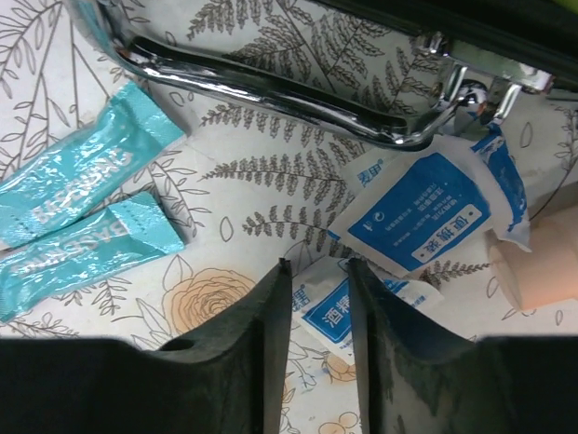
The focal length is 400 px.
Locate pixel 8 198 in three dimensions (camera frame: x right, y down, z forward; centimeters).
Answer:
(-9.1, -0.6, 13.9)

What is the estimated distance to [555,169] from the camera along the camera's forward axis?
0.136 metres

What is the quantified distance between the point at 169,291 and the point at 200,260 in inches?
0.72

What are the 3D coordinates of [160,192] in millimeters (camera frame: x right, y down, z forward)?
(-43, -8, 141)

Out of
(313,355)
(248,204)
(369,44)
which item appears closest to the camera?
(369,44)

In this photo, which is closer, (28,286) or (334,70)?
(334,70)

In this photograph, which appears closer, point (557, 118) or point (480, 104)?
point (480, 104)

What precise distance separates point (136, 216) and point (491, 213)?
0.114 metres

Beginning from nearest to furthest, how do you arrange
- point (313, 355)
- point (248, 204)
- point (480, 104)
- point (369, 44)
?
1. point (480, 104)
2. point (369, 44)
3. point (248, 204)
4. point (313, 355)

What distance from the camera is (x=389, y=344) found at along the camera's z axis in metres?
0.073

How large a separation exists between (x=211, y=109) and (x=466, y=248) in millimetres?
104

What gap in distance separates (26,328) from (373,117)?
15.2 cm

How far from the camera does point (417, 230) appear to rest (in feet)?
0.400

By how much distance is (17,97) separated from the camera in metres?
0.130

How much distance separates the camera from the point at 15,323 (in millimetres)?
161

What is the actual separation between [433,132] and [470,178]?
17 mm

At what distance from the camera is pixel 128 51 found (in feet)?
0.373

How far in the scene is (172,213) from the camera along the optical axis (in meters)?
0.144

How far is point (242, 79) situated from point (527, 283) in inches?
4.37

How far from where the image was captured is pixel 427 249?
12.4cm

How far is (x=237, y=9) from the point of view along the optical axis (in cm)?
12.0

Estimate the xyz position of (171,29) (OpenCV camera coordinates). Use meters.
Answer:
(-0.034, -0.055, 0.122)

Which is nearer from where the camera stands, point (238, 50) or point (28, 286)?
point (238, 50)
